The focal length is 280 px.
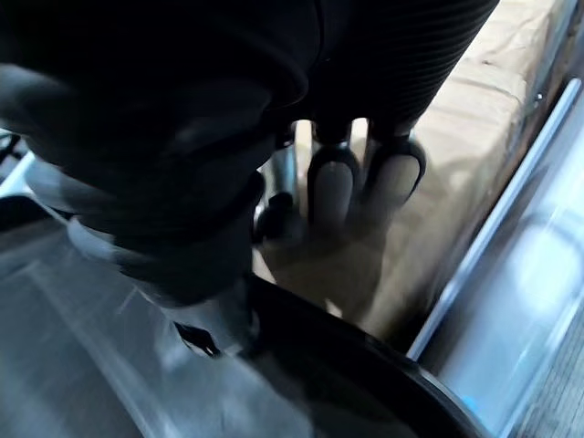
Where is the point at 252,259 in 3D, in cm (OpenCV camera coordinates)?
(-0.9, 0.8, 7.9)

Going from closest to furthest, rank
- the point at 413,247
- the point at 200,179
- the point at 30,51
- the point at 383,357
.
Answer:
the point at 30,51, the point at 200,179, the point at 383,357, the point at 413,247

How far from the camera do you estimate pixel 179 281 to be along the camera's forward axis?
0.216 ft

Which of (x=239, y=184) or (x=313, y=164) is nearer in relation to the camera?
(x=239, y=184)

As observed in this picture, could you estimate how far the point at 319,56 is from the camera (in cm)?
6.0

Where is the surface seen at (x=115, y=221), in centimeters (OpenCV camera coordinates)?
(-3.4, -0.2, 5.5)

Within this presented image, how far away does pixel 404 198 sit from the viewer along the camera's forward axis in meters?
0.109

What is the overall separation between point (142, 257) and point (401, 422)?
0.300ft

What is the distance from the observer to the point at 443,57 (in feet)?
0.210

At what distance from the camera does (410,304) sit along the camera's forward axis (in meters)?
0.130

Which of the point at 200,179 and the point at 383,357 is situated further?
the point at 383,357

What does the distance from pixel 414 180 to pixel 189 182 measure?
7.9 cm

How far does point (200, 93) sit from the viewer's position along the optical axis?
43 millimetres

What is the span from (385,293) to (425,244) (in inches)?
1.30

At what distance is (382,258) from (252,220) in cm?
7.8

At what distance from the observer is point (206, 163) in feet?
0.174

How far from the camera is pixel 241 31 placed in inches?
1.58

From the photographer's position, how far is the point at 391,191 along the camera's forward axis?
4.06 inches

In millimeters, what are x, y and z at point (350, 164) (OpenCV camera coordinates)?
(23, -23, 97)

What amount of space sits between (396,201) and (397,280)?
0.131 ft

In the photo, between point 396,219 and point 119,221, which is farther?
point 396,219

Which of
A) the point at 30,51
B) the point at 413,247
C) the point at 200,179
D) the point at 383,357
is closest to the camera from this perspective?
the point at 30,51
